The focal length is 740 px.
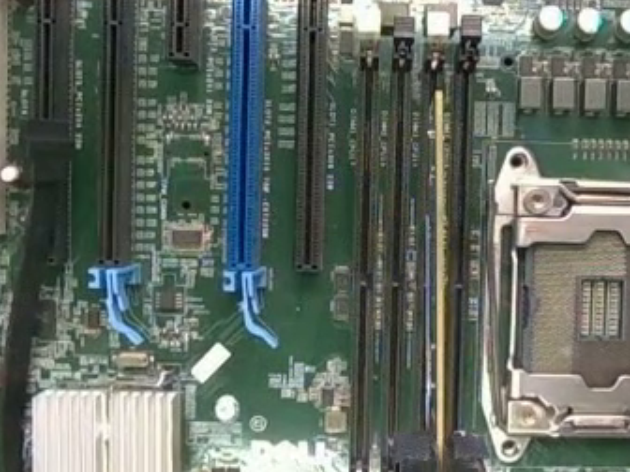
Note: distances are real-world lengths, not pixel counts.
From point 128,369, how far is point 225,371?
32 mm

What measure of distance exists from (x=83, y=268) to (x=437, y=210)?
0.116 meters

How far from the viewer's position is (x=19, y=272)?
234mm

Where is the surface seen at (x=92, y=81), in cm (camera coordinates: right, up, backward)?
(-7.1, 5.0, -24.6)

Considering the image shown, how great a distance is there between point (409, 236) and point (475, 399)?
0.058 metres

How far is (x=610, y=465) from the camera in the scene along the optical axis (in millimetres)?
237

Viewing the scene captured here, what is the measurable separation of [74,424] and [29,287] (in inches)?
1.80

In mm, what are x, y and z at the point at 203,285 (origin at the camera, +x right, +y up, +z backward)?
(-36, -16, -245)

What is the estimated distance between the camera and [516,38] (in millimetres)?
234

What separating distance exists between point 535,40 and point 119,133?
137 millimetres

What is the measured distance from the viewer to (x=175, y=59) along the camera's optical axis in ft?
0.771

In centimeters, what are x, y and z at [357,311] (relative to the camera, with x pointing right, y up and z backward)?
(1.4, -2.5, -24.0)

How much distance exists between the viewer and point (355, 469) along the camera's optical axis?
0.793 ft

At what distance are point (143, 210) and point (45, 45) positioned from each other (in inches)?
2.33

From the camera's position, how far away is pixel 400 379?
23.9 centimetres

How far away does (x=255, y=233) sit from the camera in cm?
24.0

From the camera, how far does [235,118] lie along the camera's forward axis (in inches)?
9.26

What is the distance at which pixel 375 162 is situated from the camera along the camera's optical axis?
0.238 meters
